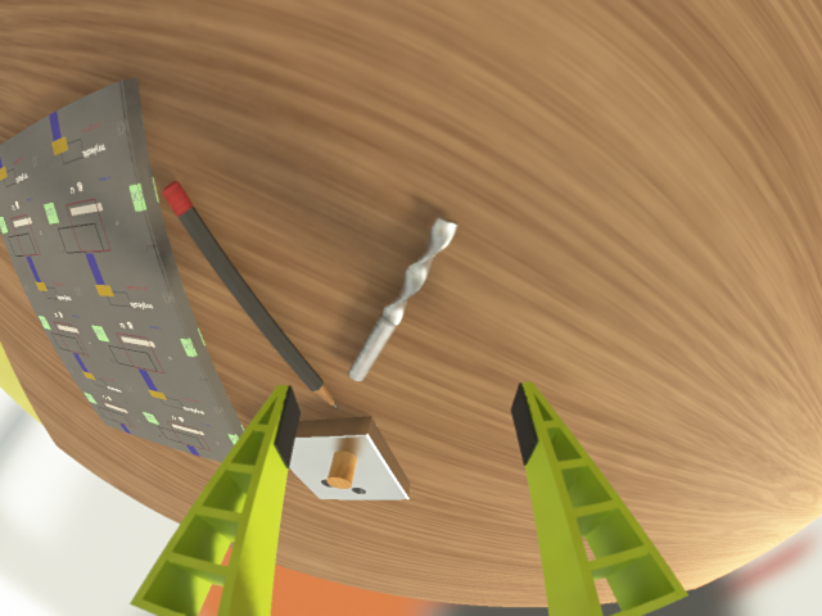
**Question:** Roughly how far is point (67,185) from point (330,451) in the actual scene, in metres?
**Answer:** 0.190

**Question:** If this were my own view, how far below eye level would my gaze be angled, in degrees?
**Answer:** 55

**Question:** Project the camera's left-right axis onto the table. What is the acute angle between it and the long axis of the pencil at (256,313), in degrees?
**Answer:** 64

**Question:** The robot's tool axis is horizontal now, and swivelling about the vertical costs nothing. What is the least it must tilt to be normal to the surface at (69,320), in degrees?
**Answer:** 90

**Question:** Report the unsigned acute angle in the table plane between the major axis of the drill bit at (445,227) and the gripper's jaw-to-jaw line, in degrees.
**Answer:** 63

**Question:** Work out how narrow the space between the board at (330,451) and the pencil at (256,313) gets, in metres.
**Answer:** 0.012

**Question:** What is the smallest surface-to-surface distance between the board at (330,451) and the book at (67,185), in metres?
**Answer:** 0.022

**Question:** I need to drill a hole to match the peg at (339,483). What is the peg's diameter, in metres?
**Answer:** 0.013

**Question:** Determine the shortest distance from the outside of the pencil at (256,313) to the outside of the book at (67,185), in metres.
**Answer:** 0.009

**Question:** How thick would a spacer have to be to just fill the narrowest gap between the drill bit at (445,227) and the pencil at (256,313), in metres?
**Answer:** 0.016

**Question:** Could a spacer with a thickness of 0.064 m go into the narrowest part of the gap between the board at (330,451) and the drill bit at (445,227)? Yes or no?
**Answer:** no

